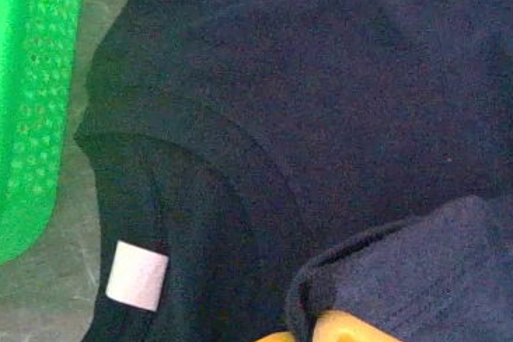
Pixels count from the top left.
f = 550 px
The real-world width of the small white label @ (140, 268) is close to 23 mm.
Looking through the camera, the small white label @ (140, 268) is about 252 mm away.
